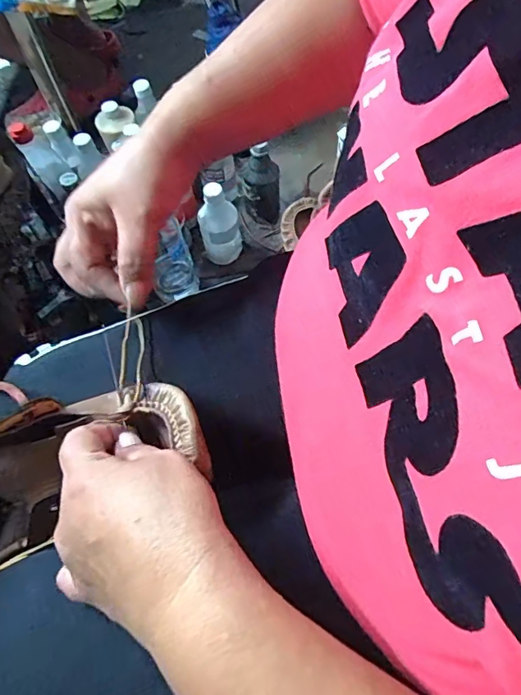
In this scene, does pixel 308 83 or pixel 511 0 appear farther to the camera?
pixel 308 83

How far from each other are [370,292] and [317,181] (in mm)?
848

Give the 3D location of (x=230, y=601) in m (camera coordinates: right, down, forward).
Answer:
(-0.011, 0.099, 0.208)

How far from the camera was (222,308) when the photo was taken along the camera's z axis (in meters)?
0.35

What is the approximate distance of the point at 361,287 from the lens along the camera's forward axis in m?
0.20

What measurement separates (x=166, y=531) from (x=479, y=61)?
0.742 ft

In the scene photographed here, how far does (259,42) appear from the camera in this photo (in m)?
0.29

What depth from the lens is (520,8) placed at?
0.14 meters

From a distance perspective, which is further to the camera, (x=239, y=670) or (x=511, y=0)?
(x=239, y=670)

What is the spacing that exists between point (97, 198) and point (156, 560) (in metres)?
0.21

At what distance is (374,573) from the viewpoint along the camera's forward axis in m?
0.21

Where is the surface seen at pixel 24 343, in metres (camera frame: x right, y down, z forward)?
(-0.381, -0.014, 0.808)

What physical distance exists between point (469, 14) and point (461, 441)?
15.1 centimetres

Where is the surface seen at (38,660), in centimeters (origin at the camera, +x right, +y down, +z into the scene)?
(-12.5, 17.5, 31.1)

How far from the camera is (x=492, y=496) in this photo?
0.14 meters

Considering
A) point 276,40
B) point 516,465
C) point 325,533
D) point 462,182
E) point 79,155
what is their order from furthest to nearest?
point 79,155
point 276,40
point 325,533
point 462,182
point 516,465

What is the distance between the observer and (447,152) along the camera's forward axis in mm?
157

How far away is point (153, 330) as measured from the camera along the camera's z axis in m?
0.34

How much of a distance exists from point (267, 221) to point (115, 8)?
34.16 inches

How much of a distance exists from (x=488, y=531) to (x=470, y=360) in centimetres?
4.8

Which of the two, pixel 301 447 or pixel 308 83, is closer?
pixel 301 447

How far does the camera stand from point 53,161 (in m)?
0.84

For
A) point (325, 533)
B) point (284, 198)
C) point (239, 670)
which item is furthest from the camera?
point (284, 198)
